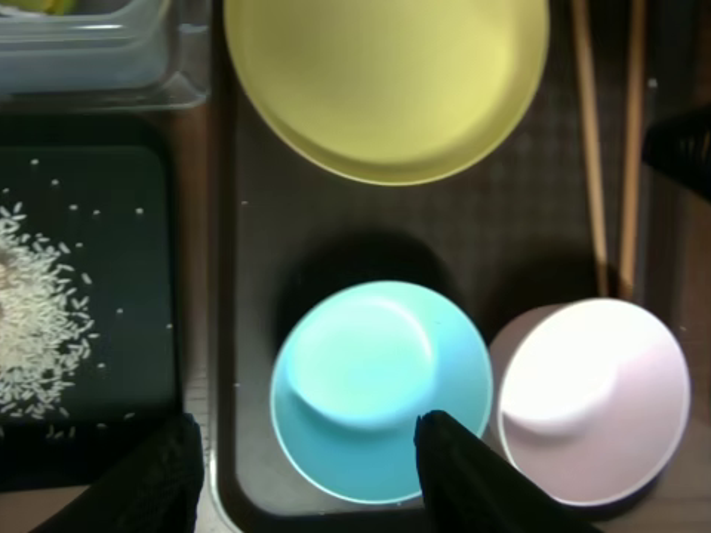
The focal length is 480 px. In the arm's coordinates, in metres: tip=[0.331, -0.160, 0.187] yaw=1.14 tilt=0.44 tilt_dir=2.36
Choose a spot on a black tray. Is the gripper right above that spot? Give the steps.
Black tray: at (98, 153)
Spot straight below the gripper: (250, 309)
Gap right in the image ≈ -0.085 m
Gap up in the image ≈ 0.089 m
Image right, in the arm's axes = (cos(yaw), sin(yaw)) = (cos(1.14), sin(1.14)) = (0.418, 0.909)
Image up, in the arm's axes = (-sin(yaw), cos(yaw)) = (-0.909, 0.418)
Move = gap right * image right + gap up * image up = -0.085 * (0.418, 0.909) + 0.089 * (-0.909, 0.418) = (-0.116, -0.040) m
Target = tip + move = (0.331, -0.160) + (-0.116, -0.040) = (0.215, -0.200) m
Distance to move = sqrt((-0.116)^2 + (-0.040)^2) = 0.123 m
Lined up (within 0.02 m)? 0.123 >= 0.02, so no
